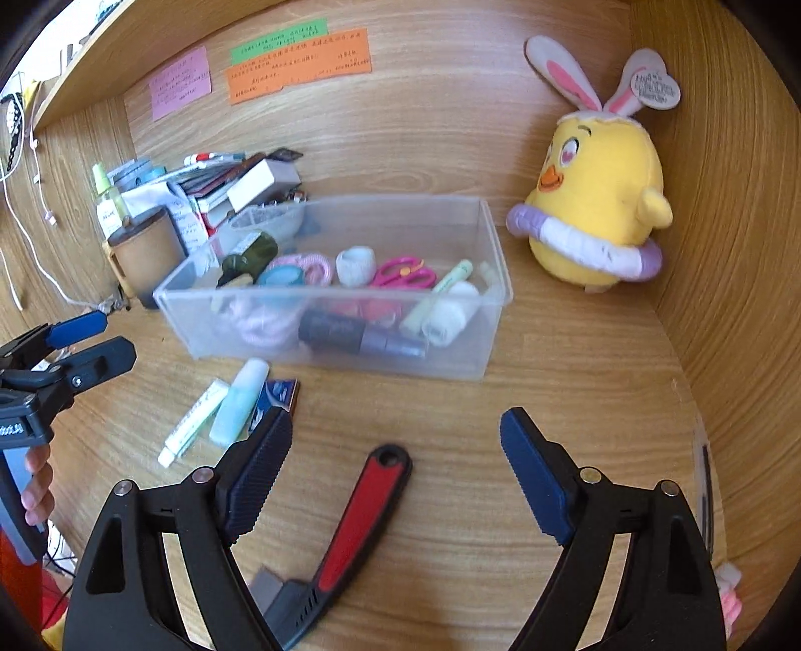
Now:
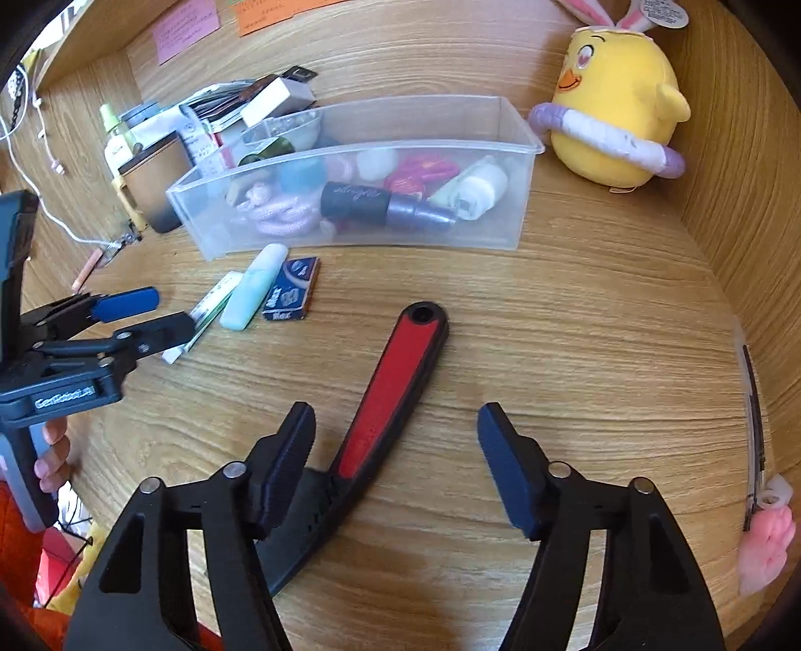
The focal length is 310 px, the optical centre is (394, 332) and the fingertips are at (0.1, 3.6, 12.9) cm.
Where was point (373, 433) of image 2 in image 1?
[347, 555]
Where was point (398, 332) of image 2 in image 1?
[367, 472]
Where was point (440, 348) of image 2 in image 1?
[403, 487]
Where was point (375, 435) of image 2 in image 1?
[349, 556]
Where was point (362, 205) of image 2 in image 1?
[336, 338]
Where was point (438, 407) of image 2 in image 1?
[402, 536]
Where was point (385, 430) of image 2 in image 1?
[357, 553]
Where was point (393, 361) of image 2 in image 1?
[363, 497]
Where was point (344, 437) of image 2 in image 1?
[323, 557]
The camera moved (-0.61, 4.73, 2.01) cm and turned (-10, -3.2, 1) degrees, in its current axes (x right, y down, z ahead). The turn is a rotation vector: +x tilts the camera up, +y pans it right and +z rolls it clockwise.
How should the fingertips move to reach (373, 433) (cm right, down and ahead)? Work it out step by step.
Match in image 1: (347, 555)
Lens distortion: too large to triangulate
Depth ≈ 11.5 cm
Right of the camera ≈ -0.8 cm
Down from the camera ≈ 3.9 cm
Offset = (right, down, depth) - fingertips = (-0.8, 3.9, 11.5) - (0.1, 3.6, 12.9) = (-0.9, 0.3, -1.4) cm
Between the fingers? yes
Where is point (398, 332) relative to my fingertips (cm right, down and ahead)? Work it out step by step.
Match in image 1: (367, 472)
Lens distortion: too large to triangulate
Depth ≈ 14.4 cm
Right of the camera = (x - centre x) · depth / focal length = (398 - 394) · 14.4 / 310 = 0.2 cm
Down from the camera = (y - centre y) · depth / focal length = (332 - 332) · 14.4 / 310 = 0.0 cm
Offset = (right, down, depth) - fingertips = (0.2, 0.0, 14.4) - (0.1, 3.6, 12.9) = (0.1, -3.6, 1.5) cm
Between the fingers? no
